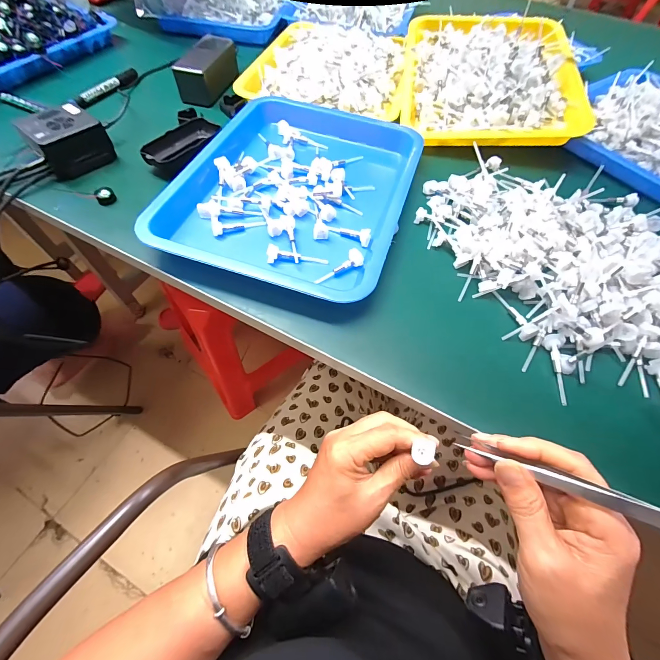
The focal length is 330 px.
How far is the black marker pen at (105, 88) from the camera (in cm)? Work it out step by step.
Edges: (75, 104), (137, 73)
True size across the line of sight: about 11.5 cm
Apparent size = sqrt((137 - 75)^2 + (104 - 73)^2) = 69 px
Depth = focal length * true size / apparent size = 330 * 11.5 / 69 = 55.0 cm
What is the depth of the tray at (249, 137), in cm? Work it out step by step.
Edges: (139, 216), (376, 286)
True size across the line of sight: about 31.5 cm
Apparent size = sqrt((376 - 139)^2 + (286 - 216)^2) = 247 px
Depth = focal length * true size / apparent size = 330 * 31.5 / 247 = 42.1 cm
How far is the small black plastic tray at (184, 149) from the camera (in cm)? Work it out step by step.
Edges: (206, 120), (154, 173)
True size across the line of sight: about 10.4 cm
Apparent size = sqrt((206 - 154)^2 + (173 - 120)^2) = 74 px
Depth = focal length * true size / apparent size = 330 * 10.4 / 74 = 46.4 cm
